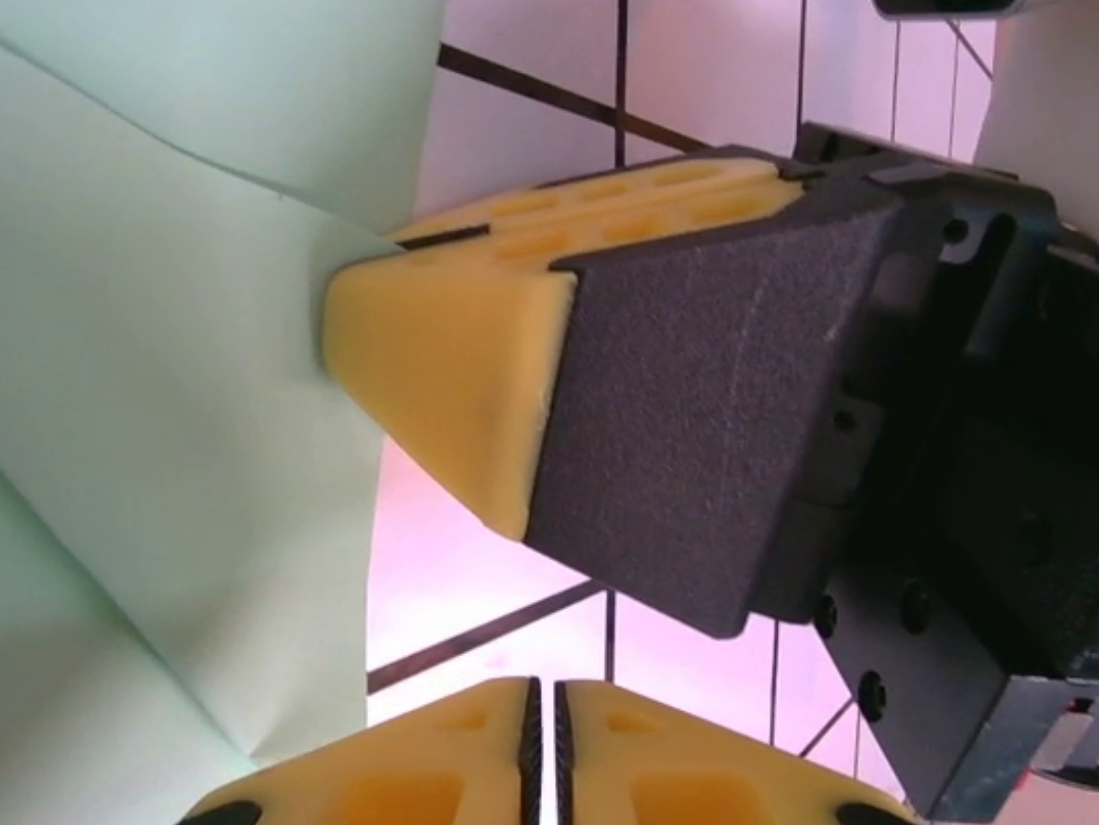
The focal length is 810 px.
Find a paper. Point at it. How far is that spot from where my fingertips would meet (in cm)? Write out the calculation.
Where the fingertips would meet: at (549, 715), depth ≈ 9.4 cm
Paper: at (103, 299), depth ≈ 9.2 cm
Forward = object depth - fingertip depth = 9.2 - 9.4 = -0.2 cm
Right of the fingertips ≈ -5.1 cm
Down from the fingertips ≈ -4.8 cm
Total distance = sqrt(forward^2 + right^2 + down^2) = sqrt((-0.2)^2 + (-5.1)^2 + (-4.8)^2) = 7.0 cm
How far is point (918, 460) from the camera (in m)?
0.11
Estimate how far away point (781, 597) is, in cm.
11.2
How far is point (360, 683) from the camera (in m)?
0.13
